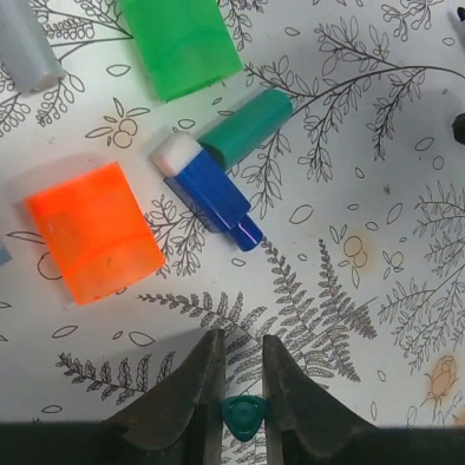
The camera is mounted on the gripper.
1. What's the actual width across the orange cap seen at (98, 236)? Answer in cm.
2.5cm
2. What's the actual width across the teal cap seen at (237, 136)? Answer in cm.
1.3cm
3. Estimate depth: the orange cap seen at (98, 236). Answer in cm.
12.0cm
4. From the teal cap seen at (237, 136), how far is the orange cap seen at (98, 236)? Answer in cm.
5.1cm
